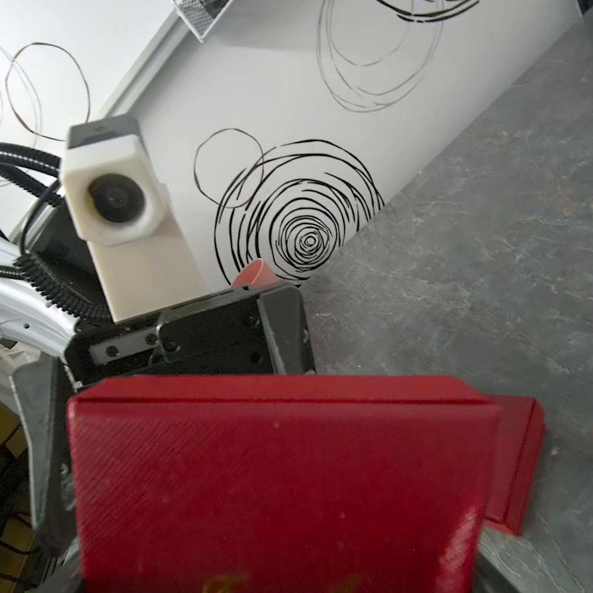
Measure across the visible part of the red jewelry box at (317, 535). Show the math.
Physical size ≈ 7.5 cm
Edges: (79, 535), (476, 535)
Apparent size = 476 - 79 = 397 px
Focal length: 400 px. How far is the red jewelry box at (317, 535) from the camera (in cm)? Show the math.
Depth = focal length · physical size / apparent size = 400 · 7.5 / 397 = 7.6 cm
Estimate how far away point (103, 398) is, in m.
0.07
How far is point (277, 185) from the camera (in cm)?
69.8
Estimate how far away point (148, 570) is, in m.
0.08
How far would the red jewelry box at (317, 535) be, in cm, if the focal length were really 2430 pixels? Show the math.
Depth = focal length · physical size / apparent size = 2430 · 7.5 / 397 = 45.9 cm
